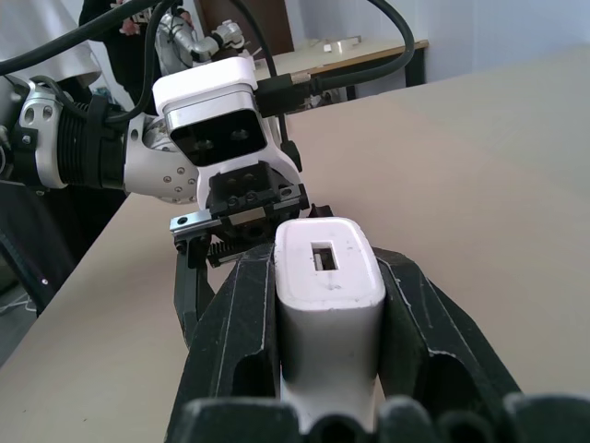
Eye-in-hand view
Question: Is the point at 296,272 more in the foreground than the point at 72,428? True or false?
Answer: true

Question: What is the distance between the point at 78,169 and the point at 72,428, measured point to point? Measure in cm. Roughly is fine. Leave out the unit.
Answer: 15

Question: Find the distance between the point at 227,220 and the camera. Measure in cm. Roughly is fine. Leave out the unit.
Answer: 19

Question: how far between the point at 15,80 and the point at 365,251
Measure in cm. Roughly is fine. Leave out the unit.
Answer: 26

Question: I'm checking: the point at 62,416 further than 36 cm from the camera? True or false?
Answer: false

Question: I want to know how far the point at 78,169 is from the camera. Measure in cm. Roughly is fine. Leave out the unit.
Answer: 24

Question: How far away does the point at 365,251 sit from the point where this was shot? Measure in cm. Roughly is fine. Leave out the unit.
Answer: 8

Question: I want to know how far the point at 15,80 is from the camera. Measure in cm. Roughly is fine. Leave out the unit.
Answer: 23

